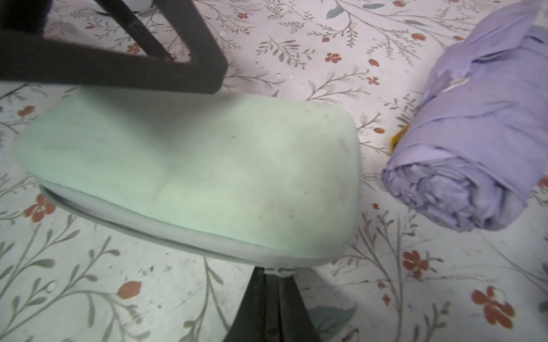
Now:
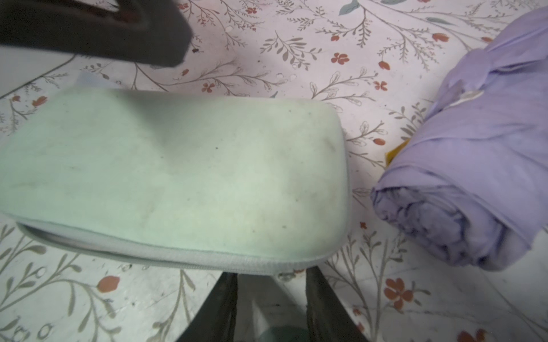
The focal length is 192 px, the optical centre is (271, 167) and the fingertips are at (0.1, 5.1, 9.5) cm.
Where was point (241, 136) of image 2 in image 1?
[257, 130]
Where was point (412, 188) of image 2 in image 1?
[423, 164]
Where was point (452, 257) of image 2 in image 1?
[462, 223]
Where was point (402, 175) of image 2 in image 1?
[413, 153]
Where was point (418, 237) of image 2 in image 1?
[430, 209]
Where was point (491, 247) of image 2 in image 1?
[494, 209]
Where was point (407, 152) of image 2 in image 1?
[413, 133]
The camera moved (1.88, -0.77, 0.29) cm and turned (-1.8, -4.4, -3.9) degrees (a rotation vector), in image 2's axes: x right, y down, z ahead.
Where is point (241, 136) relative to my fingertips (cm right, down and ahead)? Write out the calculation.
Same point in image 1: (257, 130)
Lens distortion: small
Without the rotation = (257, 130) rotated by (1.8, 4.4, 3.9) degrees = (274, 123)
Disparity in x = 274 - 241 = 33 px
Pixels from centre = 274 - 271 = 3 px
Depth = (focal length * move right - pixels from centre * move ahead) / disparity = (192 * 1.88 - 3 * 0.29) / 33 = (360.96 - 0.87) / 33 = 360.09 / 33 = 10.9 cm
Right of the camera ≈ -1.7 cm
Down from the camera ≈ -1.6 cm
From the fingertips = (right, down, depth) - fingertips = (-1.7, -1.6, 10.9) - (0.1, 5.1, 9.5) = (-1.8, -6.7, 1.4) cm
Between the fingers? no
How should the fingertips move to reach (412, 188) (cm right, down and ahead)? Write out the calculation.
Same point in image 1: (423, 164)
Lens distortion: small
Without the rotation = (423, 164) rotated by (1.8, 4.4, 3.9) degrees = (449, 169)
Disparity in x = 449 - 412 = 37 px
Pixels from centre = 449 - 271 = 178 px
Depth = (focal length * move right - pixels from centre * move ahead) / disparity = (192 * 1.88 - 178 * 0.29) / 37 = (360.96 - 51.62) / 37 = 309.34 / 37 = 8.4 cm
Right of the camera = (x - centre x) * depth / focal length = (412 - 271) * 8.4 / 192 = 6.2 cm
Down from the camera = (y - centre y) * depth / focal length = (188 - 167) * 8.4 / 192 = 0.9 cm
From the fingertips = (right, down, depth) - fingertips = (6.2, 0.9, 8.4) - (0.1, 5.1, 9.5) = (6.1, -4.2, -1.1) cm
Between the fingers? no
